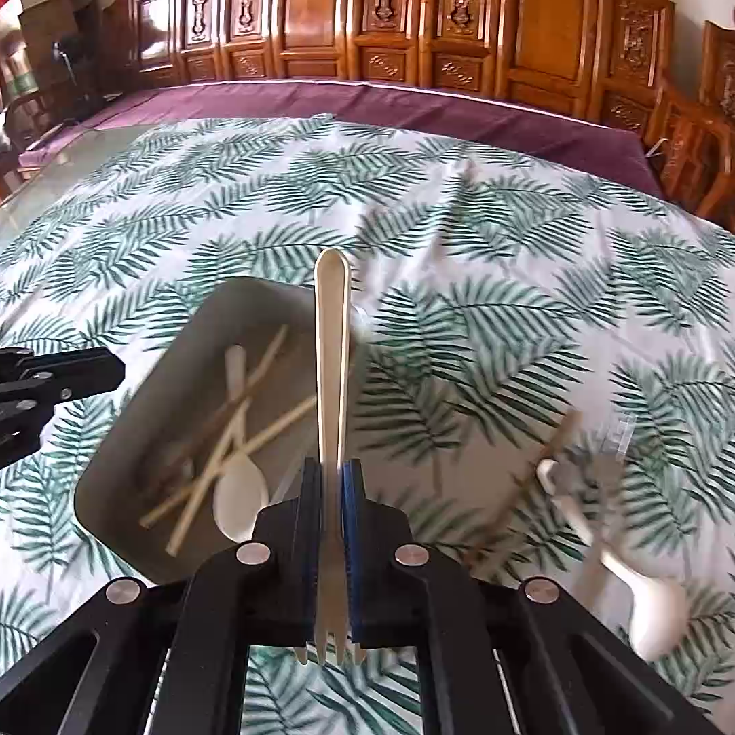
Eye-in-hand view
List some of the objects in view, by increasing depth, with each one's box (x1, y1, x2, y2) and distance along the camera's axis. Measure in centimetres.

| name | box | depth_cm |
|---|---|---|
| silver metal fork | [572, 418, 635, 609] | 24.2 |
| white spoon | [212, 345, 269, 542] | 24.8 |
| wooden chopstick | [166, 326, 288, 556] | 25.7 |
| wooden chopstick | [462, 408, 580, 576] | 26.0 |
| wooden chopstick | [139, 396, 317, 528] | 27.4 |
| wooden chopstick | [138, 325, 288, 505] | 28.4 |
| purple seat cushion | [20, 80, 661, 197] | 69.9 |
| wooden chair | [4, 81, 79, 151] | 111.6 |

